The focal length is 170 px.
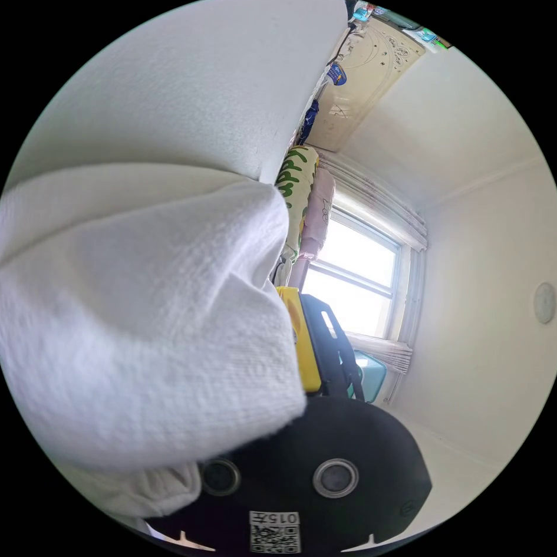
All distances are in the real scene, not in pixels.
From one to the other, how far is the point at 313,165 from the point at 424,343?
340.8 centimetres

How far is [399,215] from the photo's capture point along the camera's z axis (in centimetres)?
252.3

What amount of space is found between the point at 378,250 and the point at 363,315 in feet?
4.36

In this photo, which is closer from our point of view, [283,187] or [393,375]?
[283,187]

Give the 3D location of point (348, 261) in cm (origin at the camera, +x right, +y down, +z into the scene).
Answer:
(124.3, -30.1, 279.0)

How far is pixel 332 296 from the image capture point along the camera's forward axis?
2.67 m

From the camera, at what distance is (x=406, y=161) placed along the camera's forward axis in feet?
6.49

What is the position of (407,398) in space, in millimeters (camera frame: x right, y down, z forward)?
(2438, 2234, 2027)

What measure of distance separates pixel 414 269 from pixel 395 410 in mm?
2922

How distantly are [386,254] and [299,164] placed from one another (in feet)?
8.79

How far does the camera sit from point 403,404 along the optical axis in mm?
2042

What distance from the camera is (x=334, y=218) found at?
8.947ft

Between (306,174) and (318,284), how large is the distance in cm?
169.0

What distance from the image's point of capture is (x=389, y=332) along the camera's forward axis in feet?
9.16

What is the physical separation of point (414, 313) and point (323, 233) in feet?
8.87

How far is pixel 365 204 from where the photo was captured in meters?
2.38

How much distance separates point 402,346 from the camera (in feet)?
7.49

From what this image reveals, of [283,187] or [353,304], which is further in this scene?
[353,304]

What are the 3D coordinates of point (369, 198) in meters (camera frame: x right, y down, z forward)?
(1.527, -1.363, 2.392)

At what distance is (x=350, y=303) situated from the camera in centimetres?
273.6

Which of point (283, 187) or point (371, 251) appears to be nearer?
point (283, 187)
